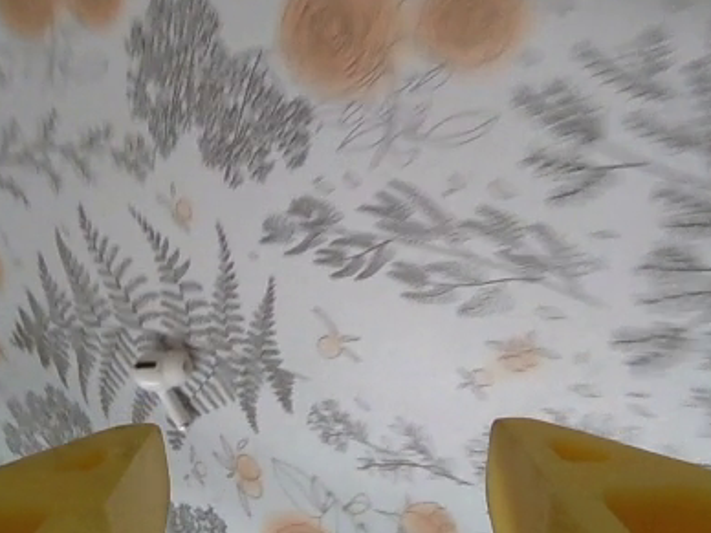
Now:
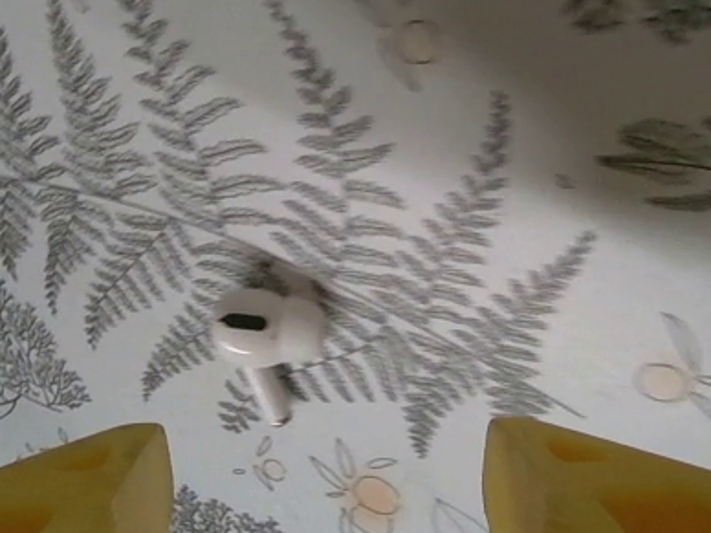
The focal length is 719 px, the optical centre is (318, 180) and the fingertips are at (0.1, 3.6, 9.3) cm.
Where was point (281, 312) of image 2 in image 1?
[164, 357]
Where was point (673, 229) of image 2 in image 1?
[297, 265]
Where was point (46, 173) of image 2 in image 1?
[69, 321]
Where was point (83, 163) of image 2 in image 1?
[82, 311]
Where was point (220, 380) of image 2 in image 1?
[164, 416]
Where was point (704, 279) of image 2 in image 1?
[318, 285]
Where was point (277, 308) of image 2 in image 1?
[162, 356]
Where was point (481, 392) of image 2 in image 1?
[265, 381]
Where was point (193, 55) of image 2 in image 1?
[110, 242]
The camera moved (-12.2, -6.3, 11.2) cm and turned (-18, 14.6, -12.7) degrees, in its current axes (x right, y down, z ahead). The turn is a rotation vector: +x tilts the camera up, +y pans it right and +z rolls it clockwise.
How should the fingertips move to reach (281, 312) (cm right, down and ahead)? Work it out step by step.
Same point in image 1: (164, 357)
Lens distortion: small
Without the rotation = (164, 357) rotated by (18, -14.6, 12.7) degrees = (-51, 71)
Shift in x = -51 - 281 = -332 px
Pixels from centre = -51 - 318 = -369 px
Depth = (focal length * move right - pixels from centre * move ahead) / shift = (719 * (-12.2) - (-369) * 11.2) / (-332) = (-8771.8 - (-4132.8)) / (-332) = -4639 / (-332) = 14.0 cm
Right of the camera = (x - centre x) * depth / focal length = (281 - 318) * 14.0 / 719 = -0.7 cm
Down from the camera = (y - centre y) * depth / focal length = (312 - 180) * 14.0 / 719 = 2.6 cm
Offset = (right, down, depth) - fingertips = (-0.7, 2.6, 14.0) - (0.1, 3.6, 9.3) = (-0.8, -1.0, 4.7) cm
Between the fingers? no
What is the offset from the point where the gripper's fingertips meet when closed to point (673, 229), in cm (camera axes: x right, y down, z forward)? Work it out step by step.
Same point in image 1: (297, 265)
Lens distortion: small
Without the rotation = (297, 265) rotated by (18, -14.6, 12.7) degrees = (113, 8)
Shift in x = 113 - 673 = -560 px
Pixels from centre = 113 - 318 = -205 px
Depth = (focal length * move right - pixels from centre * move ahead) / shift = (719 * (-12.2) - (-205) * 11.2) / (-560) = (-8771.8 - (-2296)) / (-560) = -6475.8 / (-560) = 11.6 cm
Right of the camera = (x - centre x) * depth / focal length = (673 - 318) * 11.6 / 719 = 5.7 cm
Down from the camera = (y - centre y) * depth / focal length = (229 - 180) * 11.6 / 719 = 0.8 cm
Offset = (right, down, depth) - fingertips = (5.7, 0.8, 11.6) - (0.1, 3.6, 9.3) = (5.6, -2.8, 2.3) cm
Between the fingers? no
